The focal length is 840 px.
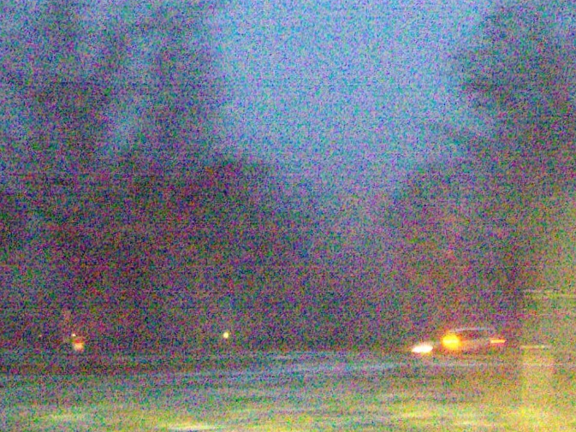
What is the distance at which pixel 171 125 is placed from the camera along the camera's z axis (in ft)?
70.2

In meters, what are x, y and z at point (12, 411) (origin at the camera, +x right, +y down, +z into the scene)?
(-3.29, 2.26, 10.09)

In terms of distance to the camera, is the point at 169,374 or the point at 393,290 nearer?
the point at 169,374

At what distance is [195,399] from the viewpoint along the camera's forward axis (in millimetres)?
12441

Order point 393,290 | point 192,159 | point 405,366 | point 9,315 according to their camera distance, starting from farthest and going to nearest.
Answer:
point 9,315
point 393,290
point 192,159
point 405,366

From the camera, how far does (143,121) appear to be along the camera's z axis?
19470mm

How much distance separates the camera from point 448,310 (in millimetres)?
36094

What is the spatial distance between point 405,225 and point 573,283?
1738 cm

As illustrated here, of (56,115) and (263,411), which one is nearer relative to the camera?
(263,411)

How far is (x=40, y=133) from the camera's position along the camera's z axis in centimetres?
1958

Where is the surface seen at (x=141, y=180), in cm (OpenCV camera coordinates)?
(-322, -73, 1916)

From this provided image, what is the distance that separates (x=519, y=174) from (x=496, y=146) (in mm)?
1122

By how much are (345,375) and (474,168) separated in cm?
445

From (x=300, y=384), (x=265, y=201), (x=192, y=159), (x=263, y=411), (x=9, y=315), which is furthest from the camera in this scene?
(x=9, y=315)

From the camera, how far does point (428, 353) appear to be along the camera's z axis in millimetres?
23029

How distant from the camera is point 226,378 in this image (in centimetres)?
1611

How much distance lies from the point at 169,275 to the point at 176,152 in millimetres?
3980

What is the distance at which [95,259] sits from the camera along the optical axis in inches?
783

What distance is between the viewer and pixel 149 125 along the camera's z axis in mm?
19558

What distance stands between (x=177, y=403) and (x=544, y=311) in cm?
522

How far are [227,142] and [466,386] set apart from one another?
9.56 meters

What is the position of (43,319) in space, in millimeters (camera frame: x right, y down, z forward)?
(-10688, 4395, 37348)
